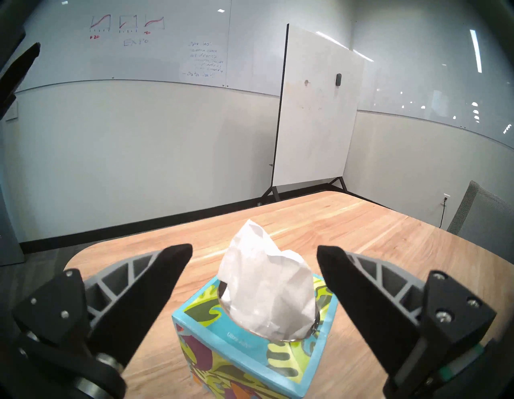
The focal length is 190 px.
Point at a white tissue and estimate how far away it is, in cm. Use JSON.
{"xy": [268, 295], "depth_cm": 13.3}
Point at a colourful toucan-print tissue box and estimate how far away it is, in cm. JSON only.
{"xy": [236, 363], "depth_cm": 11.1}
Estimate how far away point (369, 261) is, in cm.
7.9
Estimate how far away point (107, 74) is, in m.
1.127
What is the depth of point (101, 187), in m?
1.379
